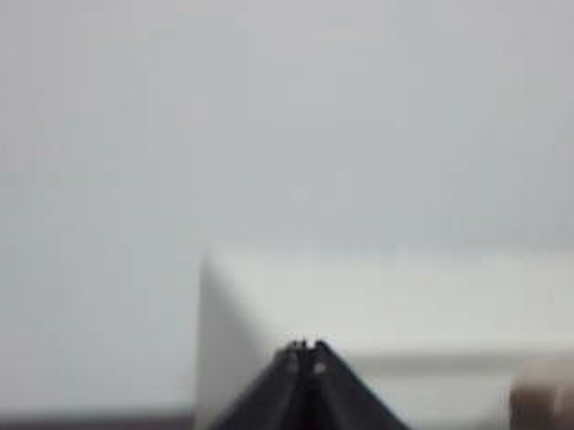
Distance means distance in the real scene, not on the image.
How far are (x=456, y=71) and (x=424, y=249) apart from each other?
174 millimetres

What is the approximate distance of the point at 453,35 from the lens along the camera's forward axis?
77.6 centimetres

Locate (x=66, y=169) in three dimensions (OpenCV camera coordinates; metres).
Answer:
(-0.191, -0.039, 0.718)

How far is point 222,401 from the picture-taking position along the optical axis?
14.50 inches

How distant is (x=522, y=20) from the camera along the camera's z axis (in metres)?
0.789

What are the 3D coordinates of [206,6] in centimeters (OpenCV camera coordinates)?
(-7.1, -18.4, 72.4)

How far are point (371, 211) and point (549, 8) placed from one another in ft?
0.864

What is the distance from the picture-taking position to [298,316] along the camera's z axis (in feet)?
0.988

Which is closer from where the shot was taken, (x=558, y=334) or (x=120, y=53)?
(x=558, y=334)

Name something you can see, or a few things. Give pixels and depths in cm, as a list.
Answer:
- oven (529,331): 30.2 cm

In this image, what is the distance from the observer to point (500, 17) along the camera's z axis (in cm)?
78.3

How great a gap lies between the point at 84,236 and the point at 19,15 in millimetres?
195

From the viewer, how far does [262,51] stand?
740 mm

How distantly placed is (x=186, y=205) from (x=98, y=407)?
0.199 m

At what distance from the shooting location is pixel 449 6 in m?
0.771

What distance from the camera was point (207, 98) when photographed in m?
0.735

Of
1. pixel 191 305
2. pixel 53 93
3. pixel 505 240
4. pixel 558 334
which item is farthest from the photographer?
pixel 505 240

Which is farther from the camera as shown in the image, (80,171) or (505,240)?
(505,240)
